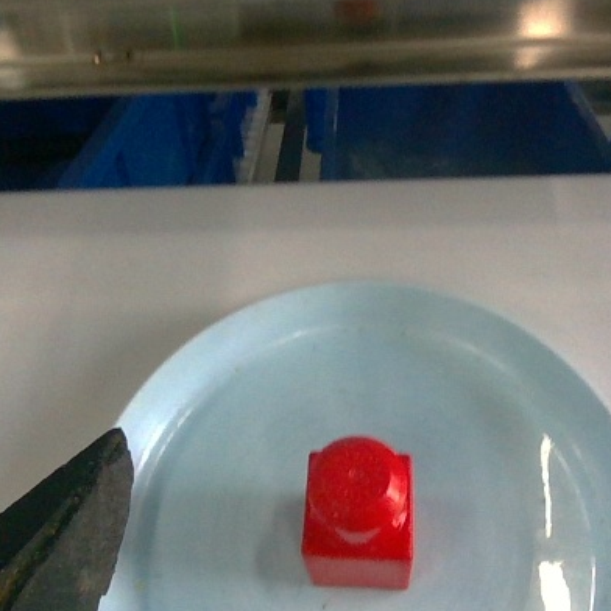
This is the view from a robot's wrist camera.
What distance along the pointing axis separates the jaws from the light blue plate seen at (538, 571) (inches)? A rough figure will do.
Close to 2in.
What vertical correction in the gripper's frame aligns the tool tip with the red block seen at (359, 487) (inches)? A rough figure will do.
You'd move 2in down.
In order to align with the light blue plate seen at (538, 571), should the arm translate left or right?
Right for the light blue plate seen at (538, 571).
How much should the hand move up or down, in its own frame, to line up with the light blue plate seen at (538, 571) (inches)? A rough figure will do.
It's 4in down in the gripper's frame.
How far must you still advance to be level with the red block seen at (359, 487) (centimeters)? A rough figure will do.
4cm more.
